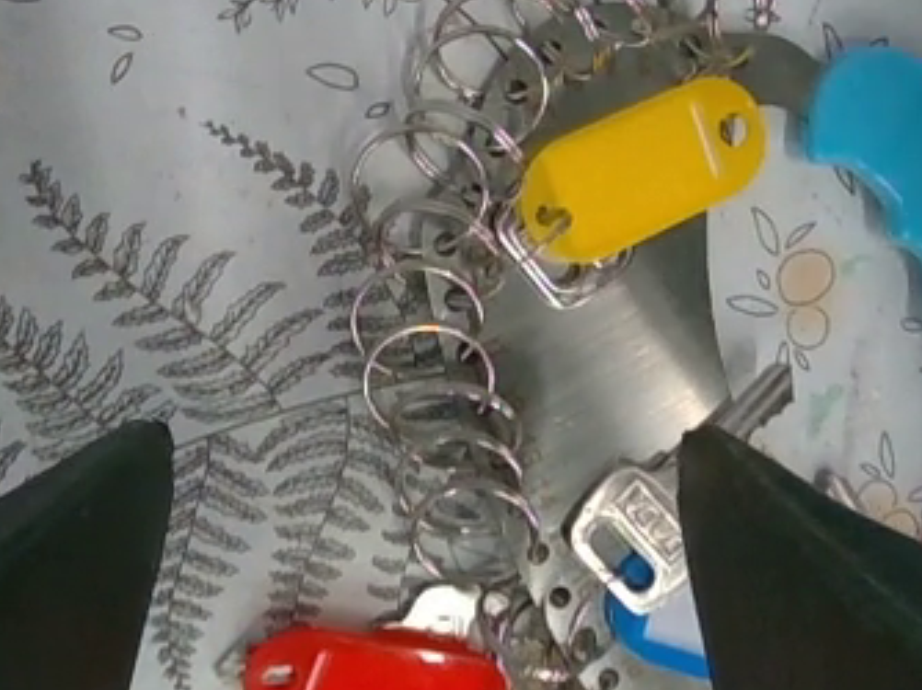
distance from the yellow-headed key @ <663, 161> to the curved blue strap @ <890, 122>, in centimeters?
approximately 4.9 centimeters
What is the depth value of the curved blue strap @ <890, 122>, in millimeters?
approximately 200 millimeters
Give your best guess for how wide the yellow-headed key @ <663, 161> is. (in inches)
approximately 0.9 inches
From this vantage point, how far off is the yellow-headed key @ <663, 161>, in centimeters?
approximately 18.5 centimeters
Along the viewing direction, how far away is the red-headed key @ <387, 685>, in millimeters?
approximately 190 millimeters
